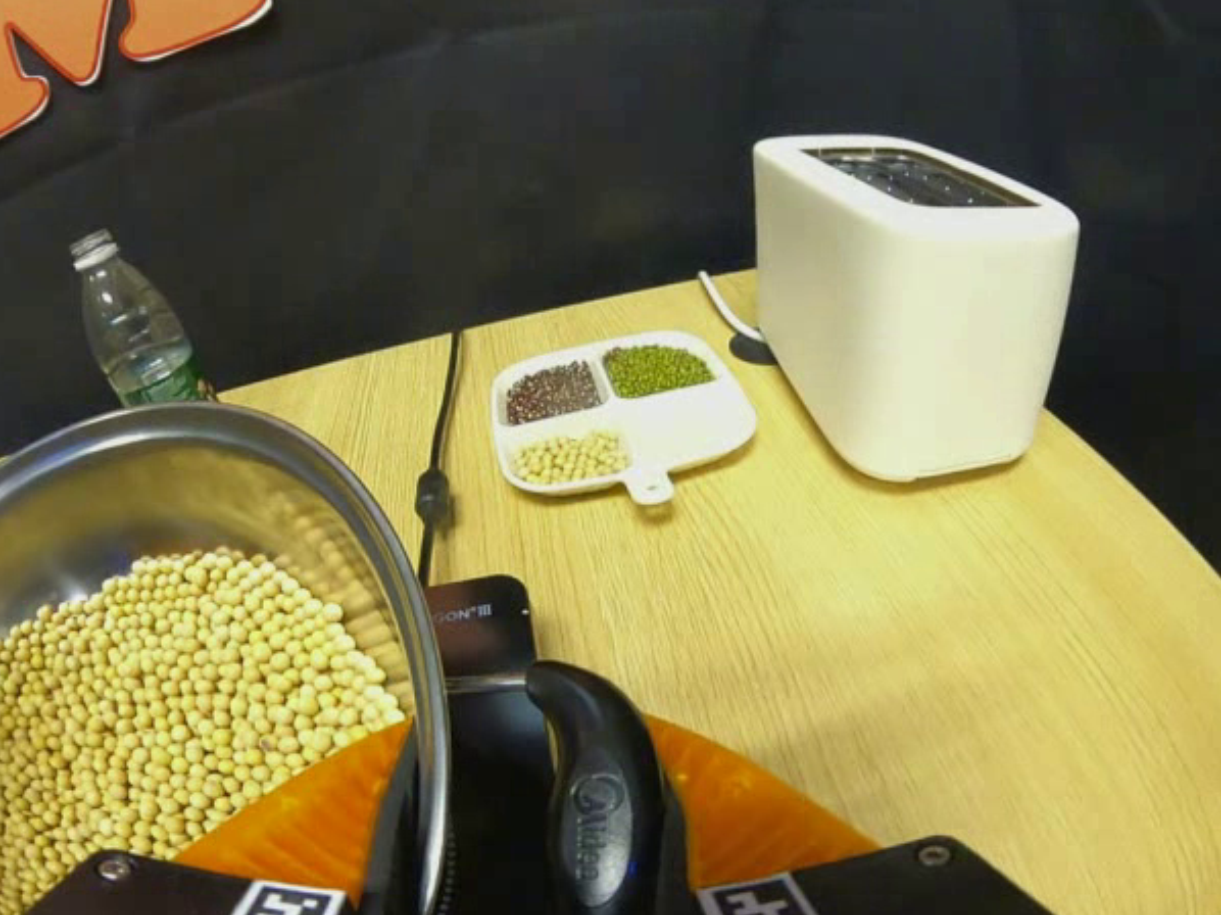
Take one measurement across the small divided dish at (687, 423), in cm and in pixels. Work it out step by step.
Real size ≈ 15.3 cm
Opposite edges: (494, 447), (749, 400)
Apparent size = √((749 − 494)² + (447 − 400)²) = 259 px
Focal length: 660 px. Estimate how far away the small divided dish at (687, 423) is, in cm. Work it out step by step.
Depth = focal length × real size ÷ apparent size = 660 × 15.3 ÷ 259 = 39.0 cm
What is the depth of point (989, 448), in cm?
26.3
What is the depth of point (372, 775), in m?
0.110
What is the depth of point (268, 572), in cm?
21.3
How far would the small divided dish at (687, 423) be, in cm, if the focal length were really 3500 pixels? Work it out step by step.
Depth = focal length × real size ÷ apparent size = 3500 × 15.3 ÷ 259 = 206.8 cm
